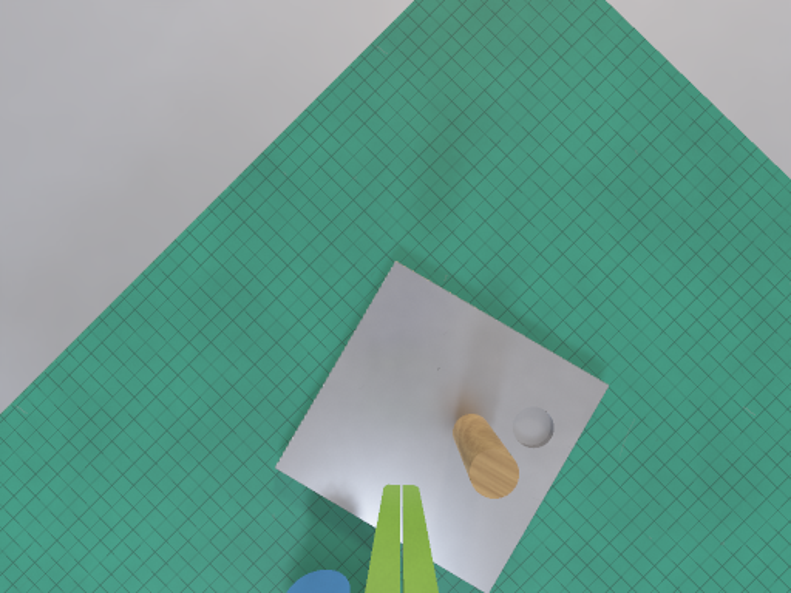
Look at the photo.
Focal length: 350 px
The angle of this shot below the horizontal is 89°.
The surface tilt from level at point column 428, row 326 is 0°.
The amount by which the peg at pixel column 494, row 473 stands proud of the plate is 0.04m.
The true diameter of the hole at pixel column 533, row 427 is 0.02m.
